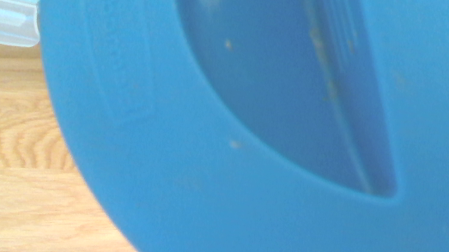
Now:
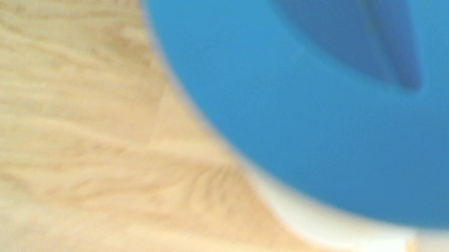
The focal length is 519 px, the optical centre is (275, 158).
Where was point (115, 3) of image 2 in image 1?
out of view
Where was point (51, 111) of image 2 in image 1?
out of view
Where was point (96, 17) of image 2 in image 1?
out of view
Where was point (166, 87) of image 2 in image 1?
out of view
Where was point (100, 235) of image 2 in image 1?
out of view
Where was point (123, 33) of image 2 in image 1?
out of view
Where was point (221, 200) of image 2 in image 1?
out of view
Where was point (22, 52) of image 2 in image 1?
out of view
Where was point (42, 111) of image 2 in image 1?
out of view
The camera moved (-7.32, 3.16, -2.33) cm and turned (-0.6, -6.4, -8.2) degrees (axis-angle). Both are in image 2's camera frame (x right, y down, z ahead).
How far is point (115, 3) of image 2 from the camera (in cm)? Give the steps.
Same point in image 1: out of view, so can't triangulate
Depth by eye ≈ 37.4 cm
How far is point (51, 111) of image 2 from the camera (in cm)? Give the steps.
Same point in image 1: out of view, so can't triangulate
Depth by eye ≈ 36.1 cm
